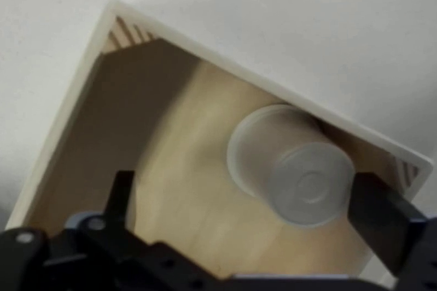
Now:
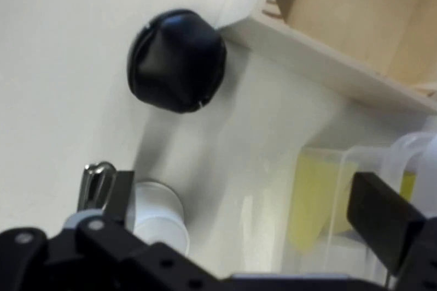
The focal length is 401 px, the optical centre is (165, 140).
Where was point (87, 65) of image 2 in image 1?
out of view
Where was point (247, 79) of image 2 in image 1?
hidden
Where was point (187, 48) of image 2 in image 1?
out of view
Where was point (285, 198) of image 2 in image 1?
out of view
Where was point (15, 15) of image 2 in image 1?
out of view
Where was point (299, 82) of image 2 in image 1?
hidden
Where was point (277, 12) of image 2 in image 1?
hidden
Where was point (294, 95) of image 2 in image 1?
hidden
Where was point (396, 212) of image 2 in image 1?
on the gripper
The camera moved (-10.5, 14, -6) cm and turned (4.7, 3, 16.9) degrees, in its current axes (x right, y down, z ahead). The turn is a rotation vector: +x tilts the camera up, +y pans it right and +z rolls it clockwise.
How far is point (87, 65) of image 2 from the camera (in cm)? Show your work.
Same point in image 1: out of view, so can't triangulate
Estimated depth ~ 24.6 cm
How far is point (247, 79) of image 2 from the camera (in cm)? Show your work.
Same point in image 1: hidden, so can't triangulate
Estimated depth ~ 26.8 cm
